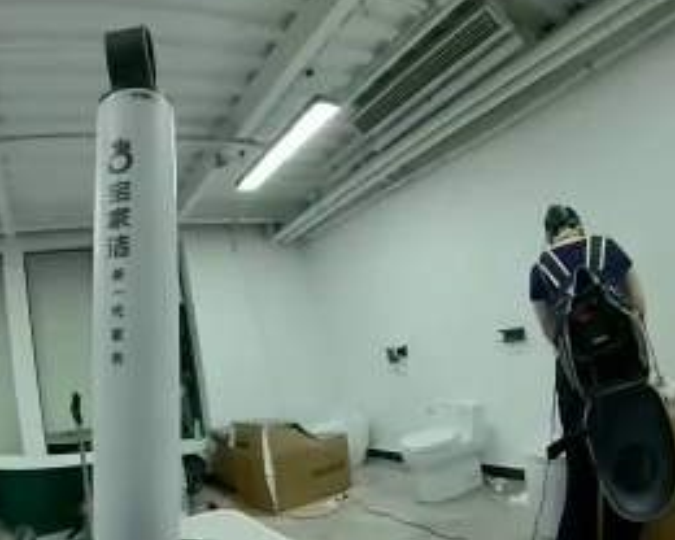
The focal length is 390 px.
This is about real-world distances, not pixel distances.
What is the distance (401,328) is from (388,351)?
0.842 feet

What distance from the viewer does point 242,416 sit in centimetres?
357.1

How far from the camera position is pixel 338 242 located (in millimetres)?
4202

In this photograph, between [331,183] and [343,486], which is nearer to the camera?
[343,486]

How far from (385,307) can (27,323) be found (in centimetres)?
324.4

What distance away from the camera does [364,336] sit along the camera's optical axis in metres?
3.95

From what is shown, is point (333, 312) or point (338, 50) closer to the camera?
point (338, 50)

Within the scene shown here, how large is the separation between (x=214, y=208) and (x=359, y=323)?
1.80m

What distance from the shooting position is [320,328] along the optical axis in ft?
14.47

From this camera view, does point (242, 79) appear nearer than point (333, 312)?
Yes

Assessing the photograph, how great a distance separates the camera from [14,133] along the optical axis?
186.1cm

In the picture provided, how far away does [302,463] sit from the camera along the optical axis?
8.767 ft

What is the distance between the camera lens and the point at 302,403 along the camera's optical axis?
3.97 metres

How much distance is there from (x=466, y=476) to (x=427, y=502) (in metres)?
0.33

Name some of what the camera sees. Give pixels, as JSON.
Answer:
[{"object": "white handle", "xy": [133, 427]}]

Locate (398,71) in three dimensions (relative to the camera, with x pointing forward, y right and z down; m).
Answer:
(2.527, 0.434, -1.196)

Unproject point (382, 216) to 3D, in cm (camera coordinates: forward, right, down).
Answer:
(377.9, 40.7, -46.8)

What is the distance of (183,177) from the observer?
3.25m
